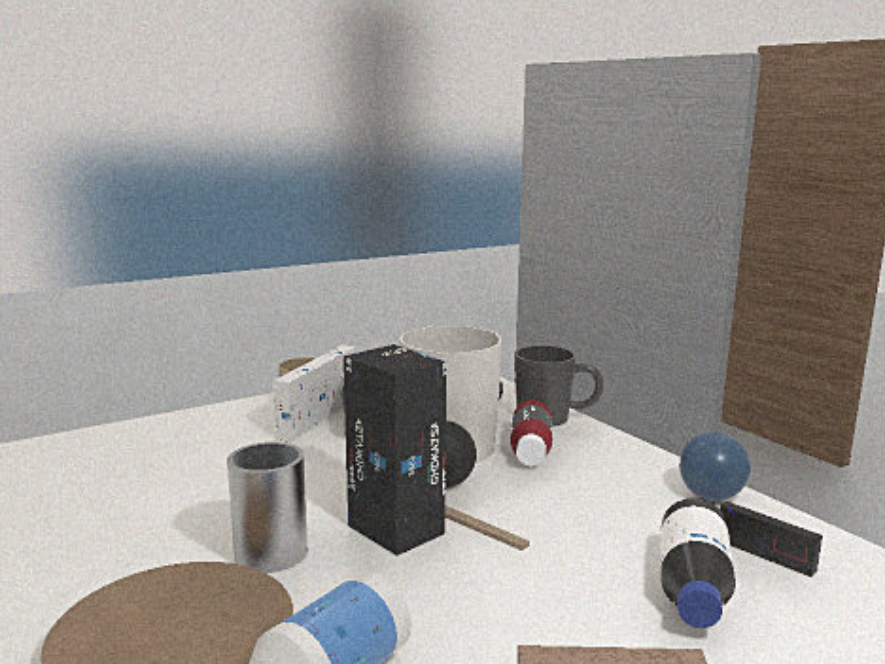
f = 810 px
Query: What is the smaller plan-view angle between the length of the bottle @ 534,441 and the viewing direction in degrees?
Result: approximately 7°
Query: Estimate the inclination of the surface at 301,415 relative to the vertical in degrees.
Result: approximately 0°
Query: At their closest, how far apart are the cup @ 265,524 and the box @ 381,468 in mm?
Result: approximately 44 mm
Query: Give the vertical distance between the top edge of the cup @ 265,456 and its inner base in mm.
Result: approximately 86 mm
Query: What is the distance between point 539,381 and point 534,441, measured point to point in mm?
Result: approximately 127 mm
